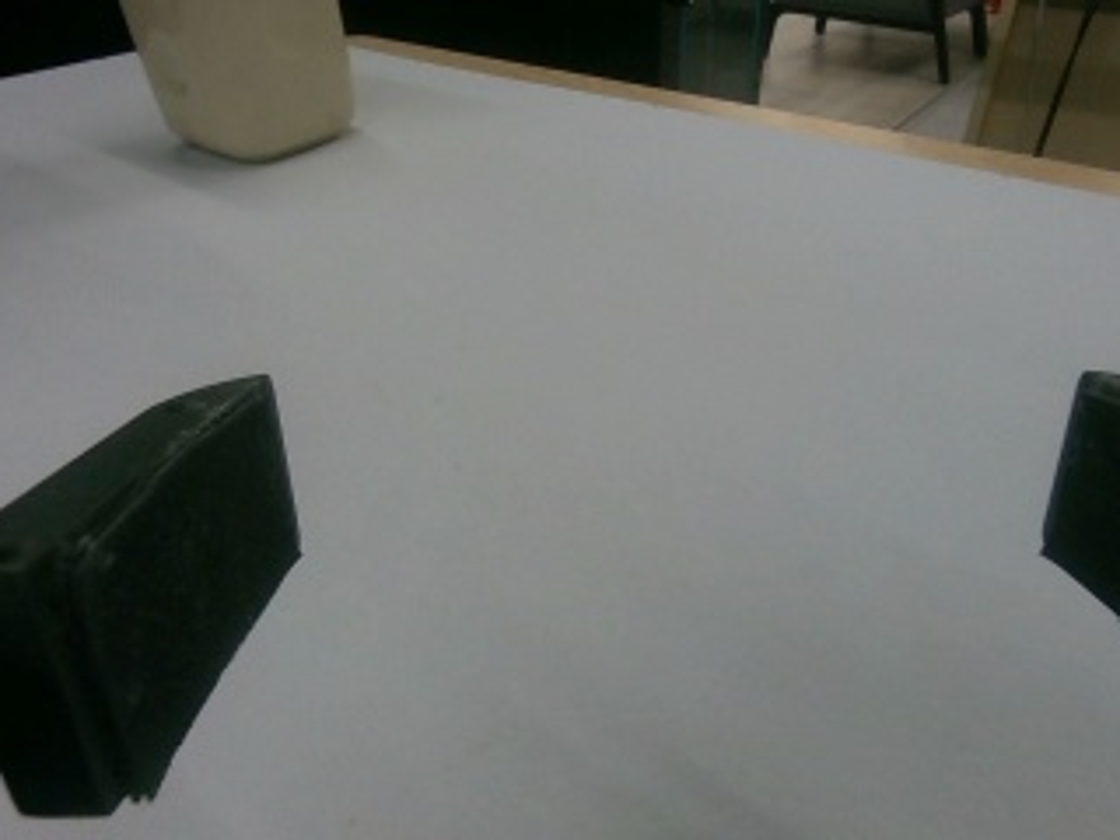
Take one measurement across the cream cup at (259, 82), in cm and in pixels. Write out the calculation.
True span ~ 9.7 cm
Endpoints: (148, 82), (351, 82)
Span in pixels = 351 - 148 = 203 px
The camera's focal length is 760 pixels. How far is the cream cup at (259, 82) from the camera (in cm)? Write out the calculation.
Depth = focal length * true span / span in pixels = 760 * 9.7 / 203 = 36.3 cm
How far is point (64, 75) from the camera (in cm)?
52.4
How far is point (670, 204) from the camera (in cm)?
34.4
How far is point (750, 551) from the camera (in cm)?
18.1
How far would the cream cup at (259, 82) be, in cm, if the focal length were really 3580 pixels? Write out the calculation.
Depth = focal length * true span / span in pixels = 3580 * 9.7 / 203 = 171.1 cm
